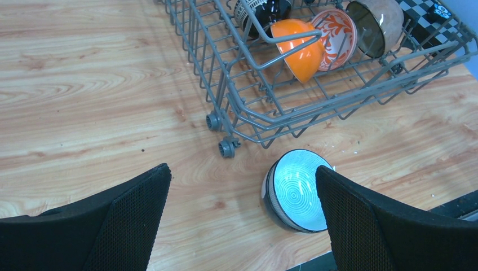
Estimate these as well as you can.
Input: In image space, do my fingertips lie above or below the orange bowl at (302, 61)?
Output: Below
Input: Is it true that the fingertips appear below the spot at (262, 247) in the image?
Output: No
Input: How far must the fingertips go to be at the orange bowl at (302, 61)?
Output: Approx. 11.6 in
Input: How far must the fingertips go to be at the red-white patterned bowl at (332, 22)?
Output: Approx. 16.9 in
